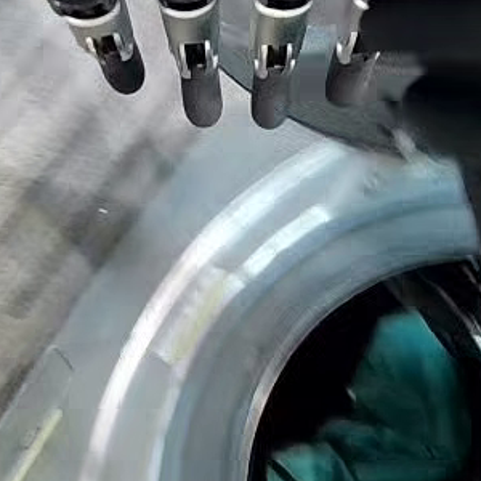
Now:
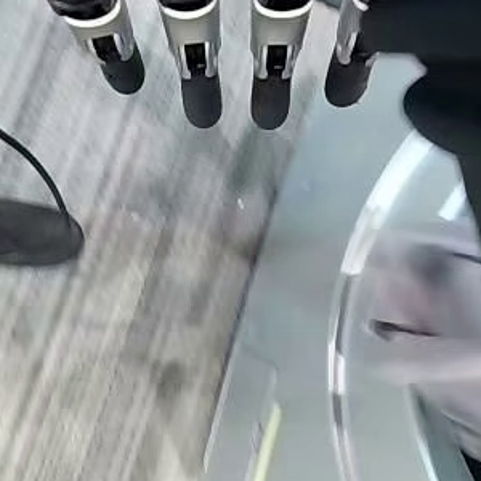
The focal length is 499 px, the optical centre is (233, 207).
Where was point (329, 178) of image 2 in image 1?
[186, 206]
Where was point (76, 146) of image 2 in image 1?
out of view
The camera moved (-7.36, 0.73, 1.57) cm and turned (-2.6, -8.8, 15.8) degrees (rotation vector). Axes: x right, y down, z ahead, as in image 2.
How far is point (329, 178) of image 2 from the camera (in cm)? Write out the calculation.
Match in image 1: (186, 206)
Lens distortion: small
Without the rotation = (186, 206) rotated by (2.6, 8.8, -15.8) degrees = (260, 186)
Shift in x = 260 − 329 = -69 px
Pixels from centre = 260 − 233 = 27 px
Depth = (focal length × move right − pixels from centre × move ahead) ÷ shift = (499 × (-7.36) − 27 × 1.57) ÷ (-69) = (-3672.64 − 42.39) ÷ (-69) = -3715.03 ÷ (-69) = 53.8 cm
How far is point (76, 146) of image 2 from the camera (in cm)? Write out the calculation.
Match in image 1: out of view, so can't triangulate
Depth by eye ≈ 53.2 cm
